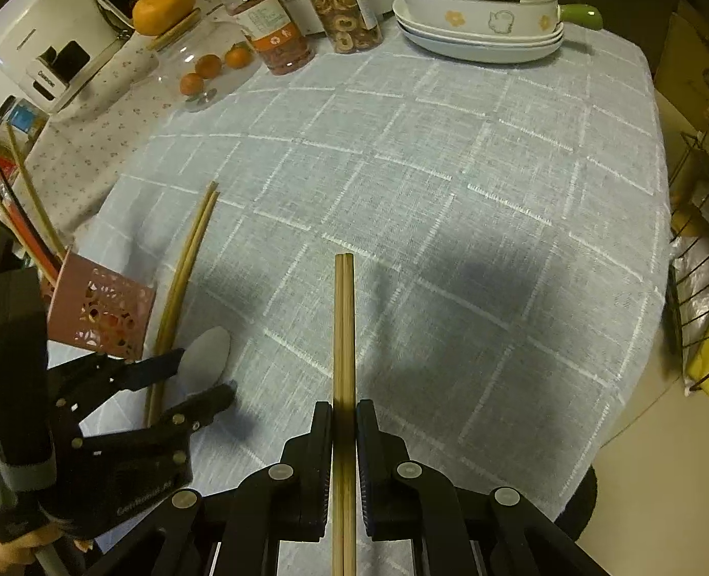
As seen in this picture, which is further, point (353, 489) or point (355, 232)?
point (355, 232)

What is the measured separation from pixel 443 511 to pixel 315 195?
207mm

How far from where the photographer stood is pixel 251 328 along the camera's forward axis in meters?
0.200

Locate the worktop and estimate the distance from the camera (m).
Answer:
[446,185], 0.193 m

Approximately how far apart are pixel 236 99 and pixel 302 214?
230 mm

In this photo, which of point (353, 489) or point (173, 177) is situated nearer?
point (353, 489)

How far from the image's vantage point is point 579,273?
150mm

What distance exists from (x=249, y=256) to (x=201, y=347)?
2.91 inches

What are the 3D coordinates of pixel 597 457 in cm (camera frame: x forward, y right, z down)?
(11.3, 13.3, 8.5)

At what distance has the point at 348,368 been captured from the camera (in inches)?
4.86

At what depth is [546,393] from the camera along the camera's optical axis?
0.136 meters

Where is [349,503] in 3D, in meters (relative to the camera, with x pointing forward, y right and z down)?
(0.104, -0.001, 0.084)

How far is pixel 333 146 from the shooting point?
0.233m

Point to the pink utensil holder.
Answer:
(103,313)

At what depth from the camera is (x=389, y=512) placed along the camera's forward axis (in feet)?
0.209

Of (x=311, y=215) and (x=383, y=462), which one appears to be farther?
(x=311, y=215)

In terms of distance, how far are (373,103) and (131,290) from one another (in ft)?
0.856

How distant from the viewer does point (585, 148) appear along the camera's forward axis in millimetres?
171

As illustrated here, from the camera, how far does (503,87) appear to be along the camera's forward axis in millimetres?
208
